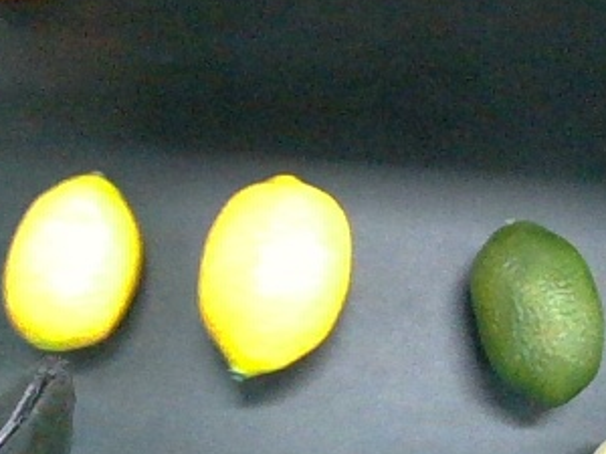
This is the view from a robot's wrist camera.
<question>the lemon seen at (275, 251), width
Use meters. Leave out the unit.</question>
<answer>0.062</answer>
